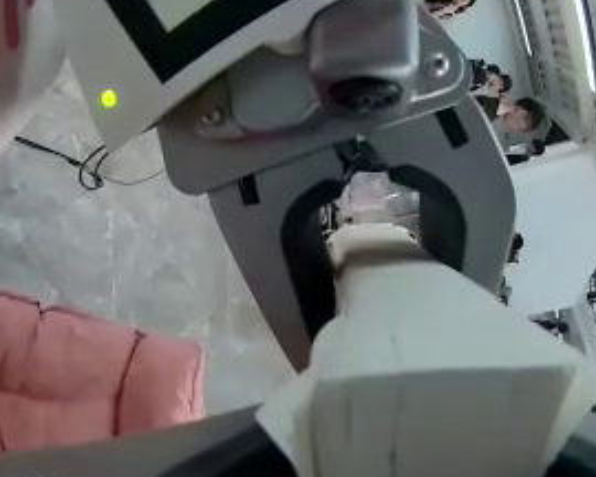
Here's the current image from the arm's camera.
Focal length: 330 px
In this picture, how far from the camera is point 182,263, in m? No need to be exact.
1.5
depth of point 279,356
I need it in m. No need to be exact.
1.7
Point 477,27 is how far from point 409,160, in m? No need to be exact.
5.2
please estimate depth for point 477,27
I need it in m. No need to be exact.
3.7
